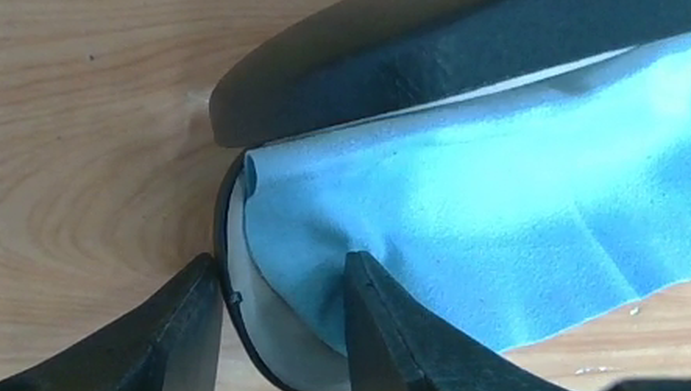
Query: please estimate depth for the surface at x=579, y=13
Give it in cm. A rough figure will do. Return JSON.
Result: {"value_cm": 9}
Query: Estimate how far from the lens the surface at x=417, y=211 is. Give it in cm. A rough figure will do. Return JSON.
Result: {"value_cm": 16}
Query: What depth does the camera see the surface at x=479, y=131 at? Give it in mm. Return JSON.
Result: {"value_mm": 154}
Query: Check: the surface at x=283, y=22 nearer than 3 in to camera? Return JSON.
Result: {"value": false}
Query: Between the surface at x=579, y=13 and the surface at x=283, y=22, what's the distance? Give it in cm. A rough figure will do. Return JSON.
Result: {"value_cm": 7}
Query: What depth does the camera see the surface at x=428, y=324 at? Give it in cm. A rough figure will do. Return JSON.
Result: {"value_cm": 10}
